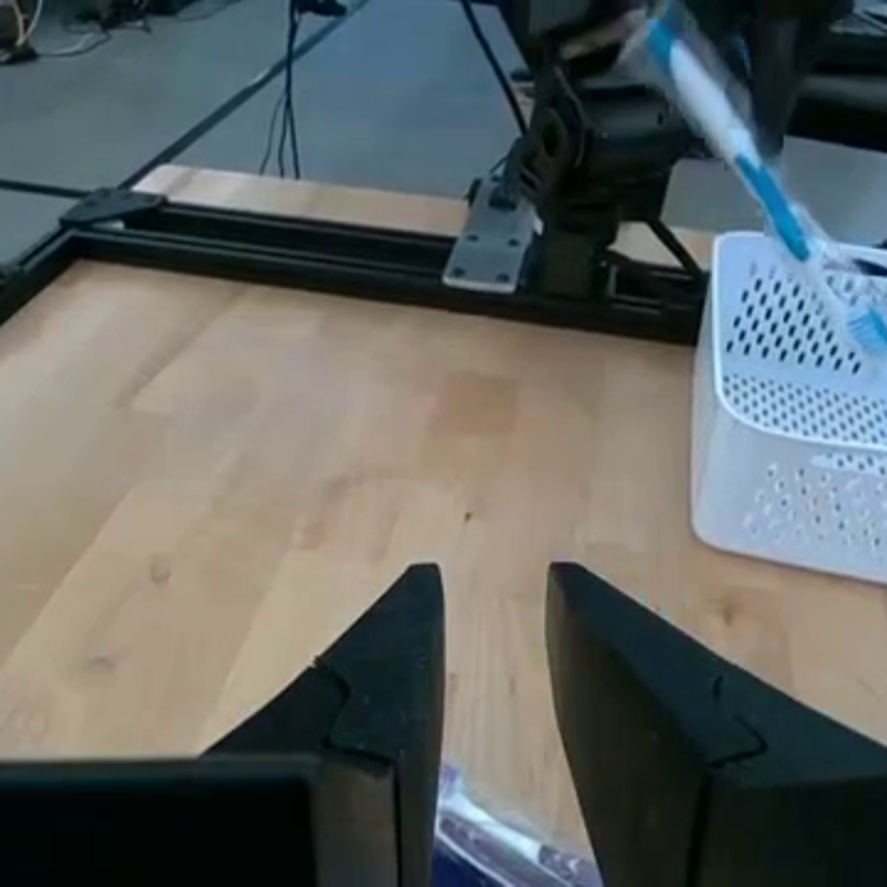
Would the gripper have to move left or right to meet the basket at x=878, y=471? right
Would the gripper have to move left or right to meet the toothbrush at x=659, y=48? right
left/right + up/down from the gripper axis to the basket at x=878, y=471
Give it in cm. right by 18.0 cm / down by 6.4 cm
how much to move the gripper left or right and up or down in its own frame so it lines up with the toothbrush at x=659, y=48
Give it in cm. right by 8.4 cm / up by 9.8 cm
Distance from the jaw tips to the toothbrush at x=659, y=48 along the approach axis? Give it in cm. 24.7 cm
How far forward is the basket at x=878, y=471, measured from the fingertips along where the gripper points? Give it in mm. 209 mm
